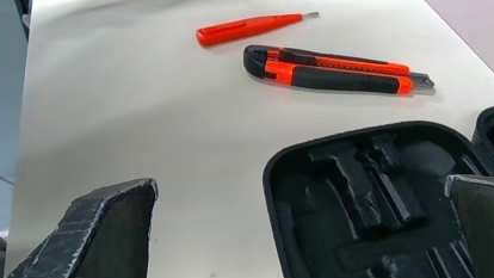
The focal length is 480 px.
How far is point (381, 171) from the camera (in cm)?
28.4
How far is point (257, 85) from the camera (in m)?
0.365
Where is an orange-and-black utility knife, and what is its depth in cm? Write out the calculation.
Pixel: (302, 68)
Endpoints: (244, 60), (433, 87)
Size in the image = √((433 − 244)² + (87 − 60)²) = 191 px
Actual size ≈ 14.6 cm
Depth = focal length × actual size / size in the image = 480 × 14.6 / 191 = 36.7 cm
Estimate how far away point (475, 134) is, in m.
0.301
